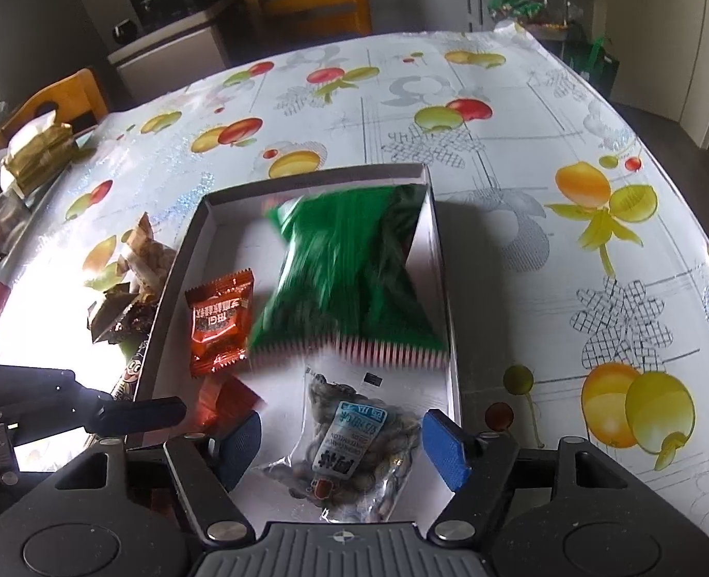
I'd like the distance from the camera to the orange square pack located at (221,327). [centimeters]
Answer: 24.6 cm from the camera.
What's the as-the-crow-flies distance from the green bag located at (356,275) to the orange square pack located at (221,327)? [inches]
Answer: It comes to 4.2 in.
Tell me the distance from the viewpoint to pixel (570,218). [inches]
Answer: 10.8 in or so.
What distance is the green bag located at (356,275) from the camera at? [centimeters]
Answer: About 19.7 cm.
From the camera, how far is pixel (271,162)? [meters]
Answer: 0.390 m from the camera.
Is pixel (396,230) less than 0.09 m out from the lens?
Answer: no
